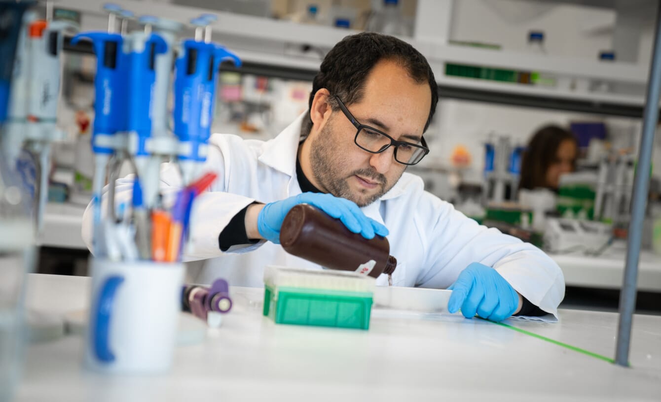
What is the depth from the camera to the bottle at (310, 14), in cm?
329.5
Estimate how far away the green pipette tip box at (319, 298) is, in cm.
101.5
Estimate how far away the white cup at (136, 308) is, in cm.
65.7
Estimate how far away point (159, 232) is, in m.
0.68
